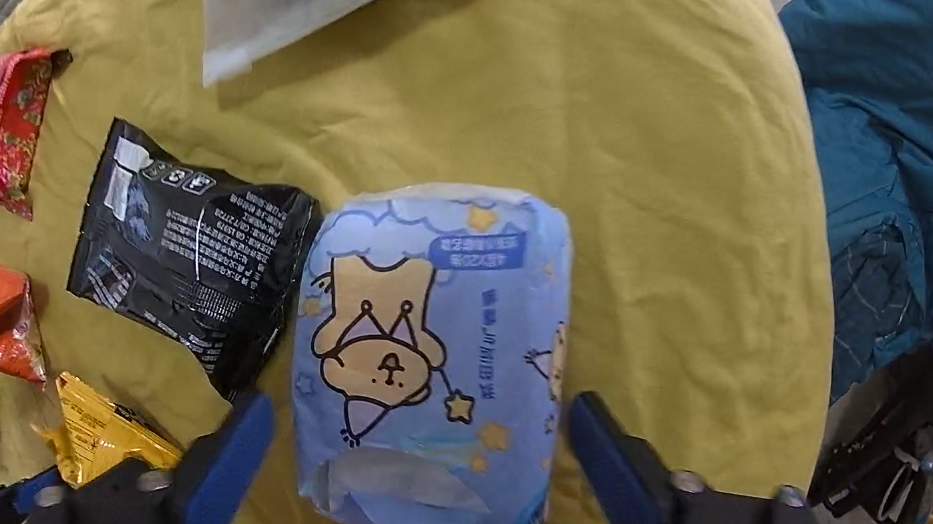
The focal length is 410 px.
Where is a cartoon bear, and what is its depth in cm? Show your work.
Location: (433, 336)
Edge pixels: (357, 255), (402, 406)
Size in the image = sqrt((402 - 357)**2 + (406 - 255)**2) = 158 px
Physical size ~ 4.0 cm
Depth = focal length * physical size / size in the image = 410 * 4.0 / 158 = 10.4 cm
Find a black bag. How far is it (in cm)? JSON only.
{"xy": [188, 257], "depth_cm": 12.3}
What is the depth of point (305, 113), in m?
0.121
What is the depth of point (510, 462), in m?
0.093
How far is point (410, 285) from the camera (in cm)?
9.9
